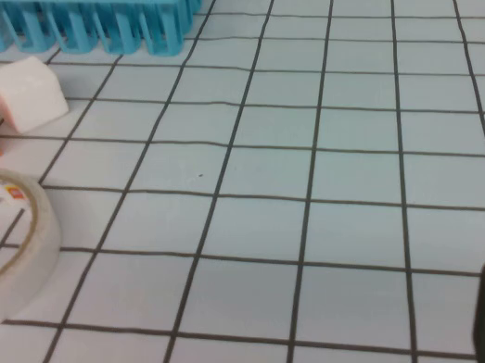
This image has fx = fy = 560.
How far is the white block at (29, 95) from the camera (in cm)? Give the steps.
Physical span ~ 4.2 cm
Opposite edges: (17, 61), (40, 125)
Apparent span = sqrt((40 - 17)**2 + (125 - 61)**2) = 68 px
Distance from the camera = focal length * physical span / apparent span = 560 * 4.2 / 68 = 34.6 cm
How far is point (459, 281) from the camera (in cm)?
25.9
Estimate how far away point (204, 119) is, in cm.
35.1
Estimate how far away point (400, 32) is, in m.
0.426
